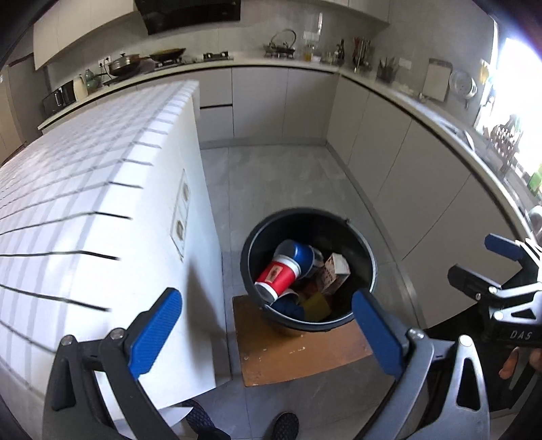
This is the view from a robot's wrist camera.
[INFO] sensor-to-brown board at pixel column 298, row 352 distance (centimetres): 45
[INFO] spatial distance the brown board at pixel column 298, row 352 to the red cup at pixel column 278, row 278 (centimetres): 23
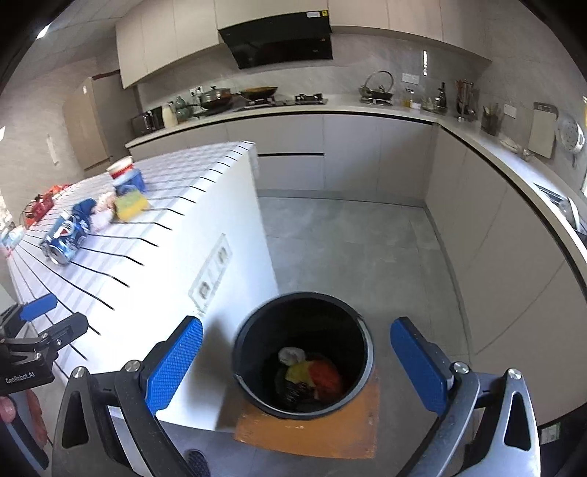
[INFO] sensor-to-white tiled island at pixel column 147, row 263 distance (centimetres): 27
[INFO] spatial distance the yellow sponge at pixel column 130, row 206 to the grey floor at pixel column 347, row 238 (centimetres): 137
